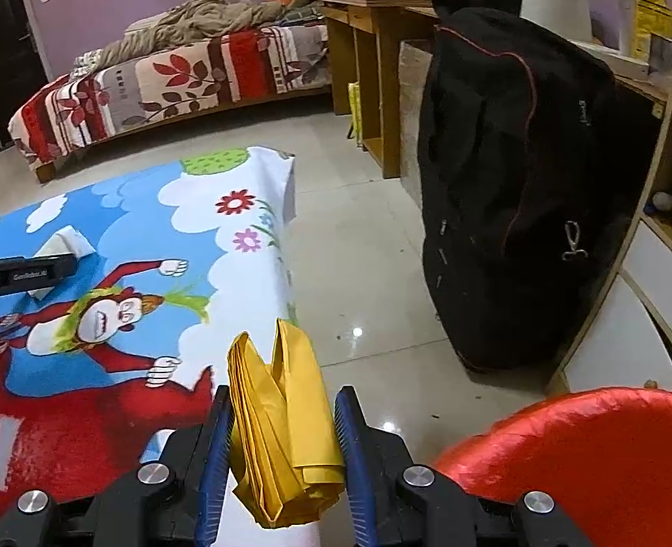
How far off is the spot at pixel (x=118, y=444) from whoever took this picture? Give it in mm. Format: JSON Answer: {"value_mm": 184}
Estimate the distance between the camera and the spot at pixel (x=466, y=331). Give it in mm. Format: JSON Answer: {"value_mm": 848}
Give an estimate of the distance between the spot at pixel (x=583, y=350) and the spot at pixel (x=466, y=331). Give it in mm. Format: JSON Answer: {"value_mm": 269}
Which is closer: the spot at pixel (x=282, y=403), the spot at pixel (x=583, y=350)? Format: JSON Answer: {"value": "spot at pixel (x=282, y=403)"}
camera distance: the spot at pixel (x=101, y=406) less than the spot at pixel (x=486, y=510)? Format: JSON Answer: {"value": false}
